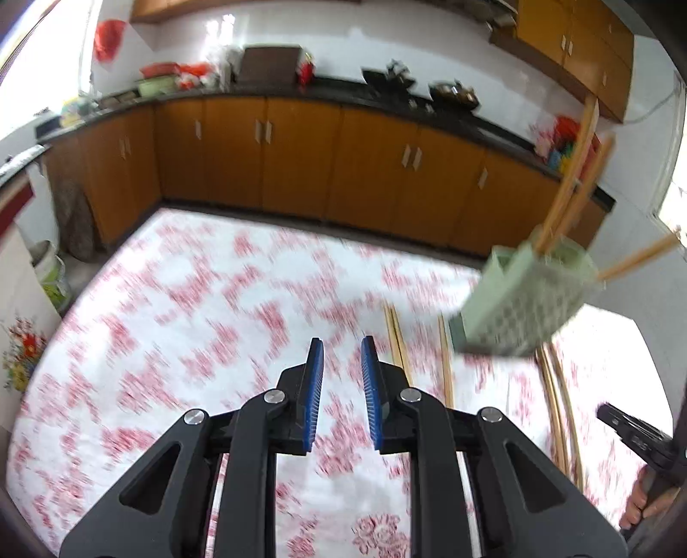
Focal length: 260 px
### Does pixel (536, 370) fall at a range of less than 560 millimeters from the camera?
Yep.

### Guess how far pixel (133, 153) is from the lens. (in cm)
About 99.8 centimeters.

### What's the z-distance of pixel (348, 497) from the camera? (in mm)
About 143 millimeters.

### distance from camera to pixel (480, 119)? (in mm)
About 1402 millimeters.

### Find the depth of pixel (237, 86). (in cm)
About 118.9 centimeters.

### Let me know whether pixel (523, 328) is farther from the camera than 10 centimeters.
Yep.

